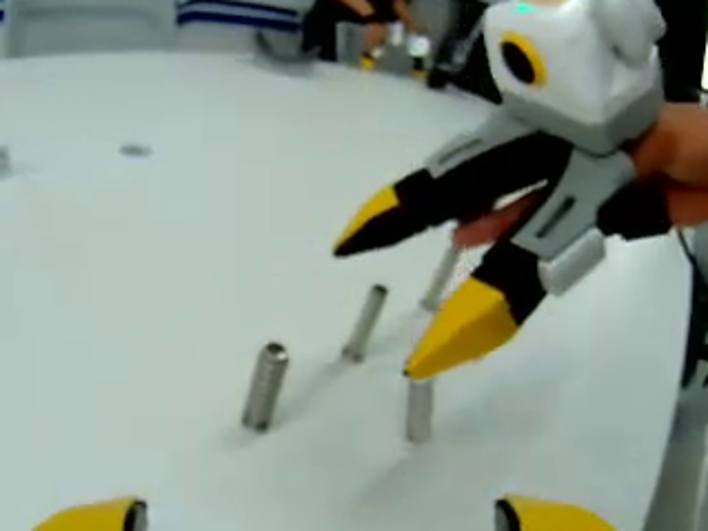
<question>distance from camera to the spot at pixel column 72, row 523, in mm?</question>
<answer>Around 71 millimeters</answer>
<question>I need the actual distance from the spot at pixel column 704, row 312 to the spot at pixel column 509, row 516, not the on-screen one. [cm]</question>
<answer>Around 124.6 centimeters</answer>
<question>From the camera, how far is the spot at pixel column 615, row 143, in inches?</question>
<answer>Around 7.1 inches</answer>
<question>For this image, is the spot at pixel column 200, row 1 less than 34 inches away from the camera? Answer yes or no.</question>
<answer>No</answer>
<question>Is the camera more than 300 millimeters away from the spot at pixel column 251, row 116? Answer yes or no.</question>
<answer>Yes</answer>
